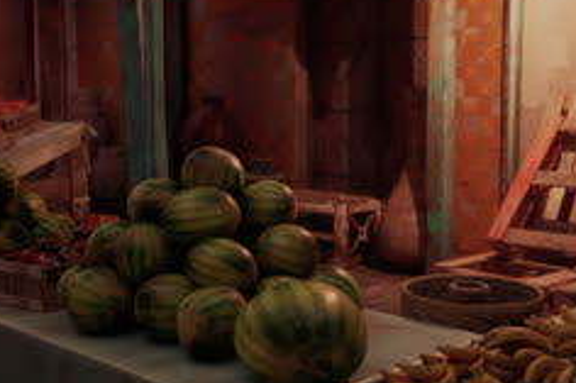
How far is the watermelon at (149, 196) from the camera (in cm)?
305.3
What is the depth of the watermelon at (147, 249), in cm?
287.3
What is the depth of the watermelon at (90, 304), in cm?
285.7
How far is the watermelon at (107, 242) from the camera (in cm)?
301.0
